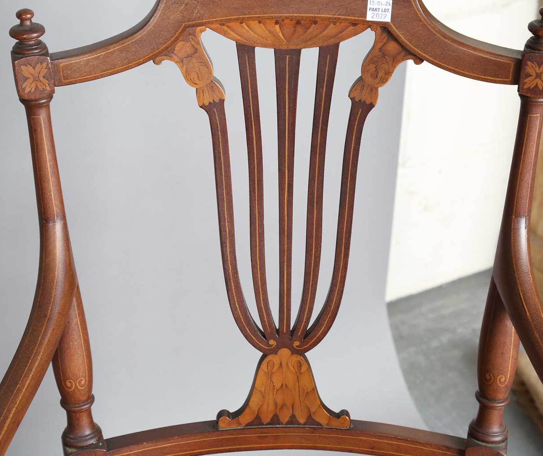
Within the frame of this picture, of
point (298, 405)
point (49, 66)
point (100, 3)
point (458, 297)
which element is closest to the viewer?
point (49, 66)

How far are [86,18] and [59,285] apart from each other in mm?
491

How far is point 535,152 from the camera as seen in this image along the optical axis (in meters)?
0.79

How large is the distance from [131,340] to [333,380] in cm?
38

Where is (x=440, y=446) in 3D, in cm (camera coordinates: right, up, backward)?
(18, -23, -85)

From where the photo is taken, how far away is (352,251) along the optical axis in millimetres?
1536

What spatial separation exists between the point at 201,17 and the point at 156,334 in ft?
2.59

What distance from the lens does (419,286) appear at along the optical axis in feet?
6.72

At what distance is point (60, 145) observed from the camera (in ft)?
4.00

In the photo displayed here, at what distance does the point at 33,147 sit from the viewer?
0.76m

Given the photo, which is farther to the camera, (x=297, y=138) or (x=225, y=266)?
(x=297, y=138)

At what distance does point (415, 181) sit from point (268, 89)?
646 millimetres

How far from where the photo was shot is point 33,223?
1.24 m

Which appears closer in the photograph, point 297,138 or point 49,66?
point 49,66

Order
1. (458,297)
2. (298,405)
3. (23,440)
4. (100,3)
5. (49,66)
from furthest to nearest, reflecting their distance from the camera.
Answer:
(458,297)
(23,440)
(100,3)
(298,405)
(49,66)

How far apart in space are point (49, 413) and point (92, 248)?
297 mm

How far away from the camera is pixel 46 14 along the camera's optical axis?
3.66 feet

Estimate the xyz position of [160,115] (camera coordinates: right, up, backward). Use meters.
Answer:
(-0.17, 0.18, -1.26)

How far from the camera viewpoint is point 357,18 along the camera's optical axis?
0.75 meters

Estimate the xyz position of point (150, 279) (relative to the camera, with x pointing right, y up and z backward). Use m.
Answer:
(-0.21, -0.09, -1.38)

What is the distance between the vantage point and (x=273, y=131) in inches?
55.8

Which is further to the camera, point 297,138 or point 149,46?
point 297,138

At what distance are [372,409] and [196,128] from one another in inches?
23.3
